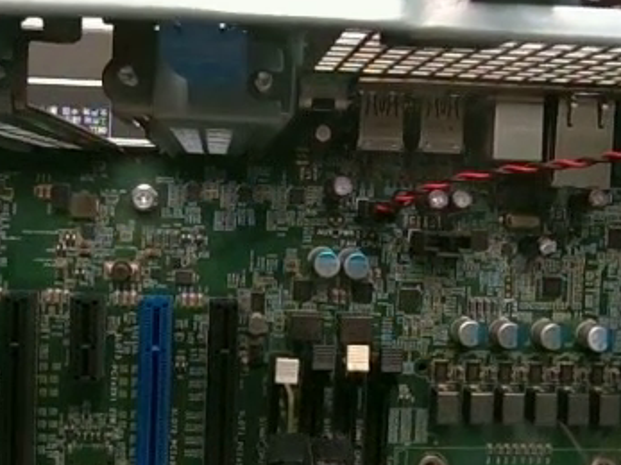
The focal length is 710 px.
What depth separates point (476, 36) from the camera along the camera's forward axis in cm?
7.3

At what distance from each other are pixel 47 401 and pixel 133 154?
0.081 metres

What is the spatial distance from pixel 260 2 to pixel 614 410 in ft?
0.679

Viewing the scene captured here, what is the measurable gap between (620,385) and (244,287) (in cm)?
12.6

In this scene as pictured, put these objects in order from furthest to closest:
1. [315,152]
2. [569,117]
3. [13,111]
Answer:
[315,152]
[569,117]
[13,111]

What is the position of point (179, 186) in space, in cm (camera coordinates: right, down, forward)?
(-4.0, -1.4, 21.5)

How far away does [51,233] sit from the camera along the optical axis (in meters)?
0.210

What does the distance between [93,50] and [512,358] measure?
0.534 feet

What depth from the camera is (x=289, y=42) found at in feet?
0.354

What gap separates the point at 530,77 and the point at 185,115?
11.1 cm

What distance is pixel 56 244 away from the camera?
21.1 centimetres

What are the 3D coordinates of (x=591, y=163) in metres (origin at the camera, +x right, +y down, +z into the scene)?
(0.065, -0.016, 0.168)

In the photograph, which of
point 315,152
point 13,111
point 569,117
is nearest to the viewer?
point 13,111

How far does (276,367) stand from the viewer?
0.662 feet

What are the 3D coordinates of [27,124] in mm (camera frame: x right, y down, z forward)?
(-52, -20, 125)

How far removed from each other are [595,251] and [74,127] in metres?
0.169

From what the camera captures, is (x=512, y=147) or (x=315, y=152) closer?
(x=512, y=147)

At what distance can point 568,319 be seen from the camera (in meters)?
0.233

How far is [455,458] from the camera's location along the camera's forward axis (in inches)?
9.08

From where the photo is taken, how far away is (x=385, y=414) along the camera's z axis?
0.224 metres

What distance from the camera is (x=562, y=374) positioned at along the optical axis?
0.764ft

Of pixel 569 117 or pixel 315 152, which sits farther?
pixel 315 152

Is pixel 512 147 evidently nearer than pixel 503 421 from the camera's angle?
Yes
